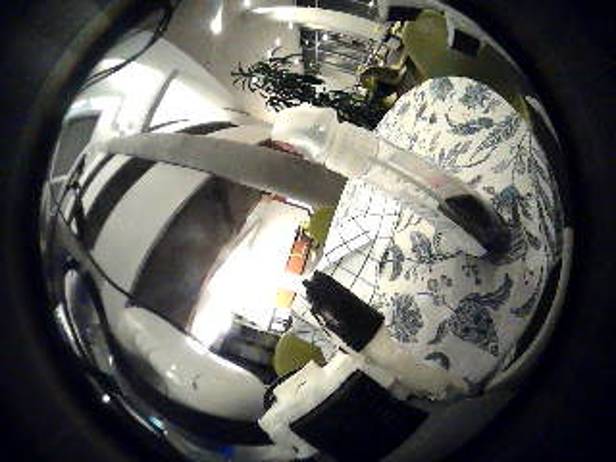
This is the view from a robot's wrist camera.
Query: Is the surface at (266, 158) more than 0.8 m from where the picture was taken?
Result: Yes
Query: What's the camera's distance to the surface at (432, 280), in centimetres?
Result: About 16.2 cm
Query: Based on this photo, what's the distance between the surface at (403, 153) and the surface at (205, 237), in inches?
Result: About 103.5 in
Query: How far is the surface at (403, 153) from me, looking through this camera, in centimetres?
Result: About 6.8 cm
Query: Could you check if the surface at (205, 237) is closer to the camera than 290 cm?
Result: Yes
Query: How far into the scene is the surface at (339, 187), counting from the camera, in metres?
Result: About 2.062 m
